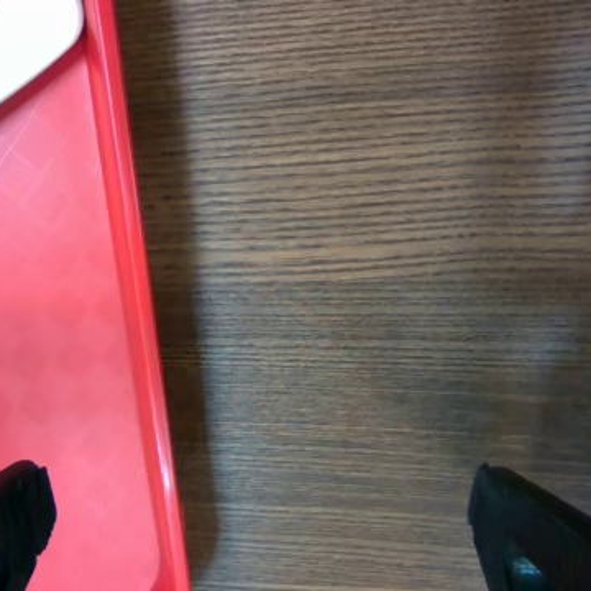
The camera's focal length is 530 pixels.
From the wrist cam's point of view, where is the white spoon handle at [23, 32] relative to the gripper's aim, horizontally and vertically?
left 0.066 metres, up 0.076 metres
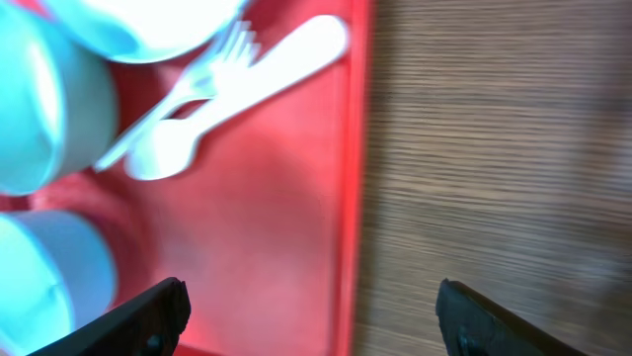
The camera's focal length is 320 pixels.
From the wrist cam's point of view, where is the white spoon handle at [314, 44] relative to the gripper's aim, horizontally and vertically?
right 0.000 metres, up 0.065 metres
